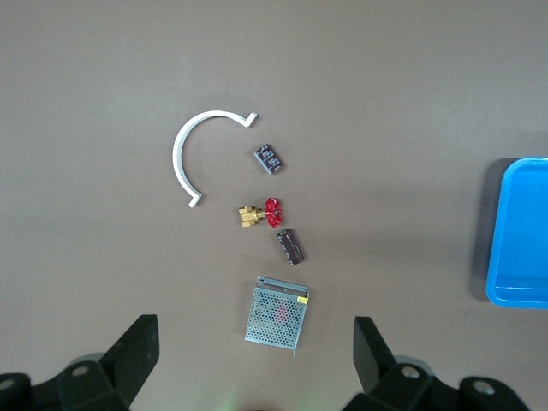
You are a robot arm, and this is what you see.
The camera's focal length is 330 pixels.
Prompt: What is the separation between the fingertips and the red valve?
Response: approx. 16.1 inches

